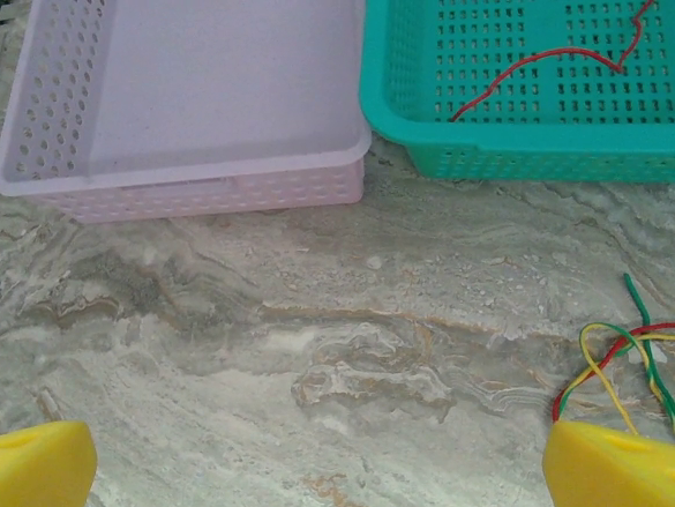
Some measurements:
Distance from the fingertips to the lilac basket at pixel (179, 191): 0.254m.
